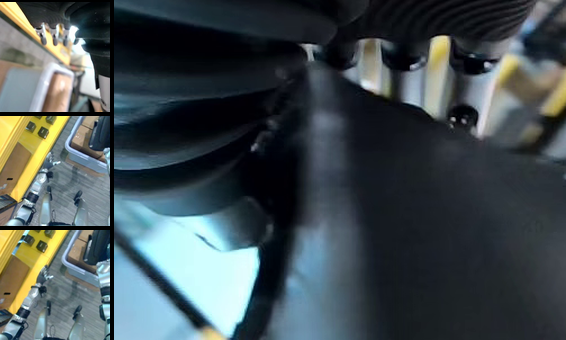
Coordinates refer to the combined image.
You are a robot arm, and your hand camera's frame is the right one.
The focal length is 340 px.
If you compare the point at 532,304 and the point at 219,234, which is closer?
the point at 532,304

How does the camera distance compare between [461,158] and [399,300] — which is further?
[461,158]

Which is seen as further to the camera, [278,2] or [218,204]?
[218,204]

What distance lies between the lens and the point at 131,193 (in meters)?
0.07

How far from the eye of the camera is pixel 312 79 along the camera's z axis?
0.10 metres

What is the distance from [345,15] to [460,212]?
4.8cm

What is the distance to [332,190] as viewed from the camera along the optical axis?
3.17 inches

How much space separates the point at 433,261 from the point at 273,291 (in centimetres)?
3.8

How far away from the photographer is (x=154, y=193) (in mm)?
70

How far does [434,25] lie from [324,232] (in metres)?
0.06

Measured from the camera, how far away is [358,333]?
0.06m

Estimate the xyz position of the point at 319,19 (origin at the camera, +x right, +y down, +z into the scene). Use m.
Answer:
(-0.004, -0.027, 0.061)

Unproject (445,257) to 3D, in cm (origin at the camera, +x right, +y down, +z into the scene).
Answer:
(2.1, 1.8, 6.8)

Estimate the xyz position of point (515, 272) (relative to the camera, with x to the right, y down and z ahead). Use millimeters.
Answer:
(34, 20, 65)

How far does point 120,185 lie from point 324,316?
0.05 metres

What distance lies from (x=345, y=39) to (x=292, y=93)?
25mm

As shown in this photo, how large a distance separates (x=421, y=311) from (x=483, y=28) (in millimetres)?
72

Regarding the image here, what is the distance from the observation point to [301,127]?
0.09 meters

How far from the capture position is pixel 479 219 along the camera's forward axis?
7.4 centimetres

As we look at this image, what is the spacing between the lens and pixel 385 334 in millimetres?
60

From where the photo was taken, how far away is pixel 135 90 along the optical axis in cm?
4.9
